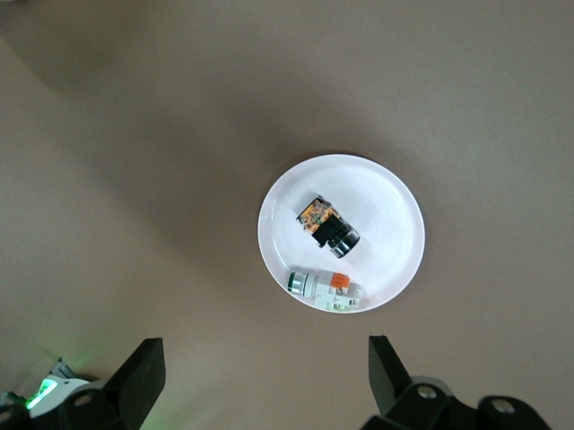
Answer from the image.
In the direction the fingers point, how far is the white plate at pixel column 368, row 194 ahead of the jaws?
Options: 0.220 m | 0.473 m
0.220 m
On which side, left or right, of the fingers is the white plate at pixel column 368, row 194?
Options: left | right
right
